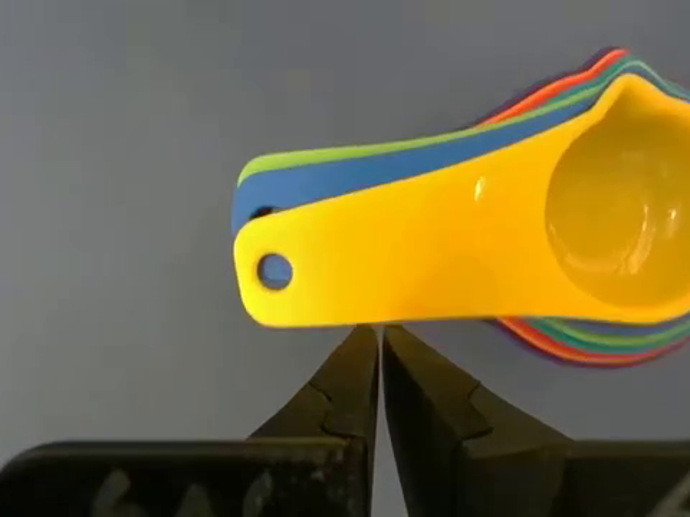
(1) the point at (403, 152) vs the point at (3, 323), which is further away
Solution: point at (3, 323)
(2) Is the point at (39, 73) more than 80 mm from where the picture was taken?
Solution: Yes.
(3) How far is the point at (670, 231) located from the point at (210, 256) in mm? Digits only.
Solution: 148
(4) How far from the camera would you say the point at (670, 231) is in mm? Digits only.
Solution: 123
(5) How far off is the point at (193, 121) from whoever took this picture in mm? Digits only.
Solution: 174
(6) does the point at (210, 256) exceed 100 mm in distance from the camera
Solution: Yes.
